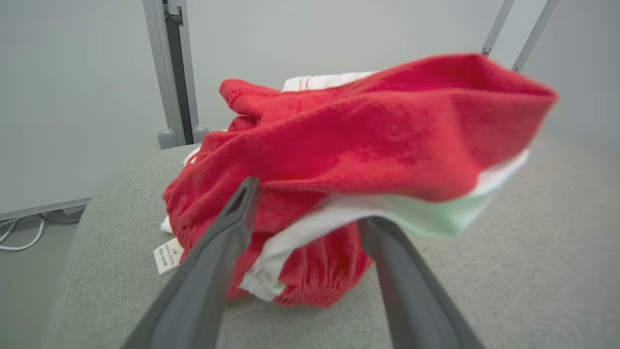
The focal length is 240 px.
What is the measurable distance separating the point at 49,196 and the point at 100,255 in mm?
553

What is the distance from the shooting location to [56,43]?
39.4 cm

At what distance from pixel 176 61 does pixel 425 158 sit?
582 mm

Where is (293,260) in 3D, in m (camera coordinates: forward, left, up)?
(0.124, 0.008, -0.045)

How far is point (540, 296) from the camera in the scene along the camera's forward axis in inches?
7.07

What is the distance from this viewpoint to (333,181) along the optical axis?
82 mm

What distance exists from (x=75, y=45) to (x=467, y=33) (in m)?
1.092

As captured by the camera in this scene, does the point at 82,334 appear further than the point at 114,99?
No

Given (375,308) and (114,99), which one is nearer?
(375,308)

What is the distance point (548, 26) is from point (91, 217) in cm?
124.8

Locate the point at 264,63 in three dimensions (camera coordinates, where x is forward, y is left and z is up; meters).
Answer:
(0.579, 0.106, 0.270)

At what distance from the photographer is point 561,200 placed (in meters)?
0.298

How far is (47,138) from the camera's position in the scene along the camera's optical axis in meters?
0.467

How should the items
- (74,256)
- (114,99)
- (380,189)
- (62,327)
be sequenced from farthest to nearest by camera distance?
(114,99), (74,256), (62,327), (380,189)

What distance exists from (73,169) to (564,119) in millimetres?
1388

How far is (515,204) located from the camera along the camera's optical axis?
10.68 inches

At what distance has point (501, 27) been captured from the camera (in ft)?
2.782

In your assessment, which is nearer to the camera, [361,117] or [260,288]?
[361,117]

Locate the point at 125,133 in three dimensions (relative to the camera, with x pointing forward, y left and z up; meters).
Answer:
(0.533, 0.417, 0.092)

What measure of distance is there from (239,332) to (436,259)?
0.162m

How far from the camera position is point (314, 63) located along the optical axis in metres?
0.634

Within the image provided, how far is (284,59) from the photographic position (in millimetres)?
595

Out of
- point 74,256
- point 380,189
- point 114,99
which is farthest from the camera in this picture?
point 114,99
